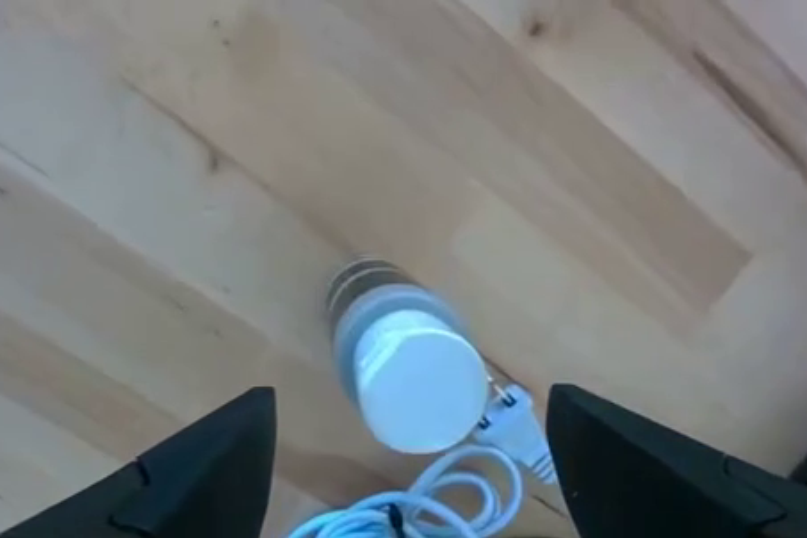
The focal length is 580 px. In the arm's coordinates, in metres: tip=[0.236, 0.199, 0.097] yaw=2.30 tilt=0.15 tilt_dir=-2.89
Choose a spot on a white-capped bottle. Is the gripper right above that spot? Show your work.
White-capped bottle: pixel (407, 371)
Where the gripper would land: (419, 392)
Offset right in the picture ≈ -0.002 m
Offset up in the picture ≈ 0.005 m
Picture right, in the arm's axes = (cos(yaw), sin(yaw)) = (cos(2.30), sin(2.30)) = (-0.666, 0.746)
Picture up, in the arm's axes = (-sin(yaw), cos(yaw)) = (-0.746, -0.666)
Move = offset right × picture right + offset up × picture up = -0.002 × (-0.666, 0.746) + 0.005 × (-0.746, -0.666) = (-0.002, -0.005) m
Target = tip + move = (0.236, 0.199) + (-0.002, -0.005) = (0.234, 0.194) m
Length of the move = √((-0.002)² + (-0.005)²) = 0.005 m
Lined up (within 0.02 m)? 0.005 < 0.02, so yes
